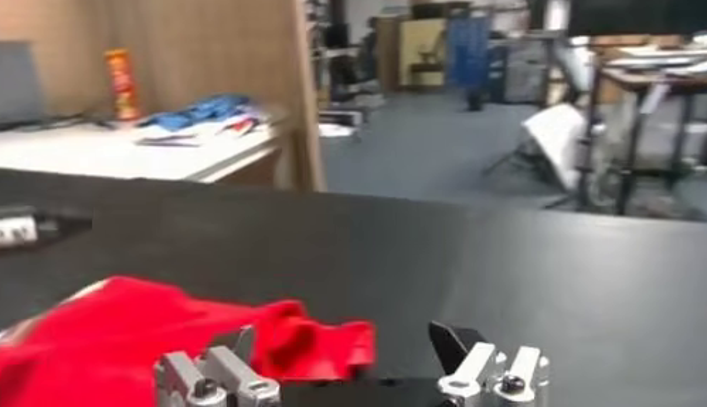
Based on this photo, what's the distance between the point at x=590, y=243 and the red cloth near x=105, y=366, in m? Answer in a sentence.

Going straight from the point at x=590, y=243 to the red cloth near x=105, y=366 covers 0.449 m.

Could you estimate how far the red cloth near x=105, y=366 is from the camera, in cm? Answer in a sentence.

The depth of the red cloth near x=105, y=366 is 28.3 cm.

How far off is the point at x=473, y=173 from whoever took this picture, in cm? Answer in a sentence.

The point at x=473, y=173 appears at a camera distance of 347.0 cm.

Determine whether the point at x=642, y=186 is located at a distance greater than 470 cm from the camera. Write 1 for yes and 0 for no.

0

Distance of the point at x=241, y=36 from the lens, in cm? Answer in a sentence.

From where the picture was taken, the point at x=241, y=36 is about 148.4 cm away.

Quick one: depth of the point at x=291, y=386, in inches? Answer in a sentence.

The point at x=291, y=386 appears at a camera distance of 6.3 in.

